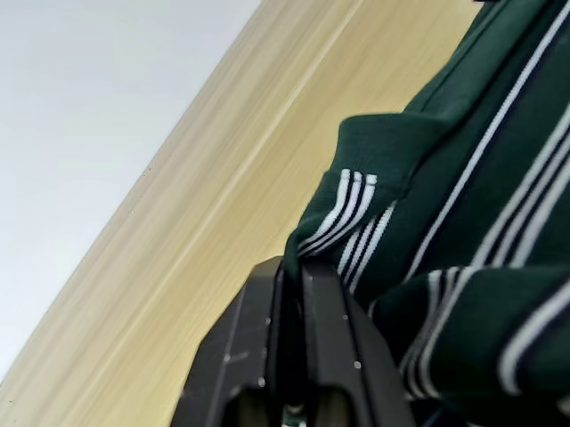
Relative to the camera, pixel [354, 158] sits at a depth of 8.9 cm.
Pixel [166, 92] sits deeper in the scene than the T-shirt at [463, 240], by 44.1 cm.
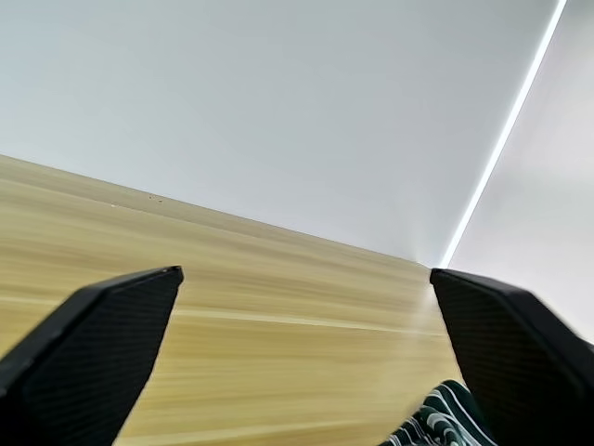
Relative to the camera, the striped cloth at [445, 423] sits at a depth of 21.1 cm.
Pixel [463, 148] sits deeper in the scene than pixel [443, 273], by 72.9 cm.
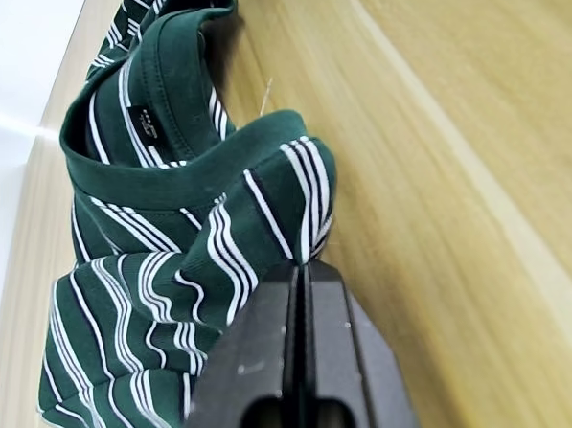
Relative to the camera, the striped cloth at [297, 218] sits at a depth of 9.7 cm.
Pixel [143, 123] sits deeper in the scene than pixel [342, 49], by 2.5 cm.
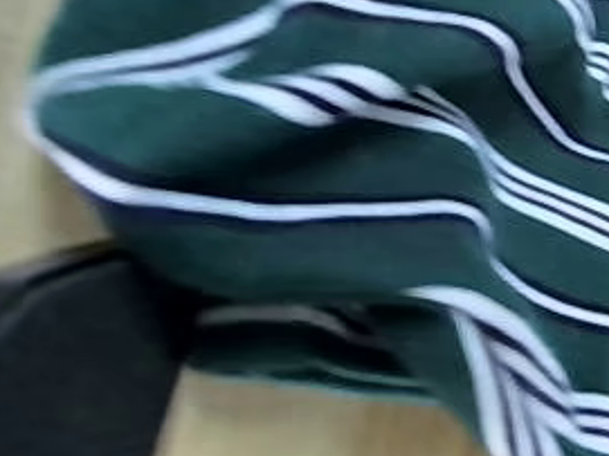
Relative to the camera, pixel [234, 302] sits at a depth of 9.2 cm.
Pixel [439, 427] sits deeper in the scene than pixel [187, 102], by 2.7 cm.
